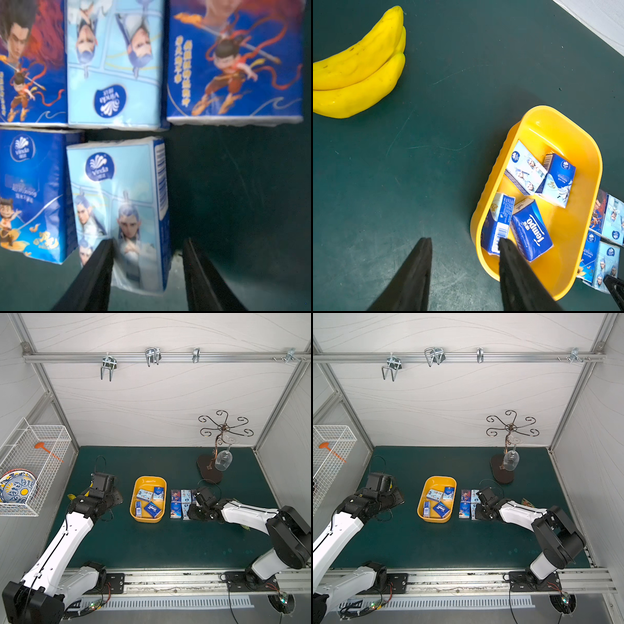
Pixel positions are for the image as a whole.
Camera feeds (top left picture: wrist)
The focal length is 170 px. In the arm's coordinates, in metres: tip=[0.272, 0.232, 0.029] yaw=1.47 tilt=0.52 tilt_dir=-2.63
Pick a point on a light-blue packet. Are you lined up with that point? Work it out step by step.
Light-blue packet: pixel (132, 204)
Spot straight below the gripper: (141, 253)
Gap right in the image: about -0.001 m
Gap up in the image: about 0.028 m
Image right, in the arm's axes = (cos(yaw), sin(yaw)) = (cos(1.47), sin(1.47)) = (0.101, 0.995)
Image up, in the arm's axes = (-sin(yaw), cos(yaw)) = (-0.995, 0.101)
Move = gap right * image right + gap up * image up = -0.001 * (0.101, 0.995) + 0.028 * (-0.995, 0.101) = (-0.028, 0.002) m
Goal = tip + move = (0.272, 0.232) + (-0.028, 0.002) = (0.244, 0.234) m
Length of the move = sqrt((-0.028)^2 + 0.002^2) = 0.028 m
Lined up (within 0.02 m)? 0.028 >= 0.02, so no
